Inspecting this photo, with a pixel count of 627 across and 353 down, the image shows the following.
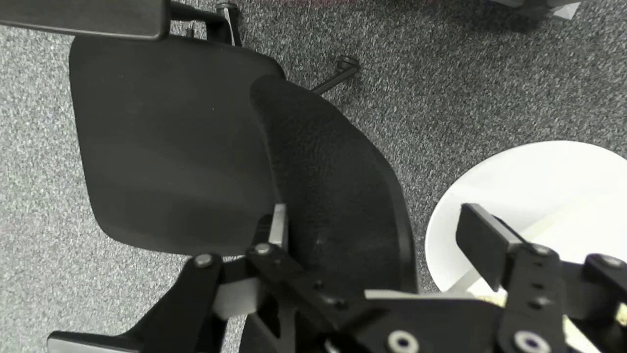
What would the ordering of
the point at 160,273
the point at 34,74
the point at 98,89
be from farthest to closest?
the point at 160,273 > the point at 34,74 > the point at 98,89

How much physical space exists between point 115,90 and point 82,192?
2.843ft

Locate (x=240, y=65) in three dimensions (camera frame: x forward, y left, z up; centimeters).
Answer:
(61.0, 12.3, 20.1)

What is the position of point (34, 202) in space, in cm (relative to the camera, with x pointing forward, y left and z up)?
(133.6, 109.2, -10.4)

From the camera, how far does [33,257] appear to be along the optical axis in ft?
4.719

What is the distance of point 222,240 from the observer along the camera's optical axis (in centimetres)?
68.0

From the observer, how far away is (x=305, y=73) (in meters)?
1.032

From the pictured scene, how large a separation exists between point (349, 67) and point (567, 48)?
1.964 feet

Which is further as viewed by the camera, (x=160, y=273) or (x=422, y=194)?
(x=160, y=273)

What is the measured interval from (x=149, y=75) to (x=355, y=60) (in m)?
0.605

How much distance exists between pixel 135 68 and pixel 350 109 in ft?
2.068

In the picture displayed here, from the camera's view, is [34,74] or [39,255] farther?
[39,255]

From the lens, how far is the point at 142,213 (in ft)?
2.270

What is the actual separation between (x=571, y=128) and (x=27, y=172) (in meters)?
1.888

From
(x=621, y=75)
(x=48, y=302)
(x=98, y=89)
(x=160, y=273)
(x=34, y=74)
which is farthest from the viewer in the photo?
(x=48, y=302)

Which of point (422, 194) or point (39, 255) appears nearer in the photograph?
point (422, 194)

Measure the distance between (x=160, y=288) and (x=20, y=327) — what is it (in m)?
0.821

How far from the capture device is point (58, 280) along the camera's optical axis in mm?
1472

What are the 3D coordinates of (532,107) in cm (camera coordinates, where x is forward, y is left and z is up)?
(98.9, -65.9, 20.3)

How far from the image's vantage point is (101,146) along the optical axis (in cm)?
66.7

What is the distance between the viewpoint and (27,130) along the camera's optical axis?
4.020ft

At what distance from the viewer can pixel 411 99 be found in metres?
1.022

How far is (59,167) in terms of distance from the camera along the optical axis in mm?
1263
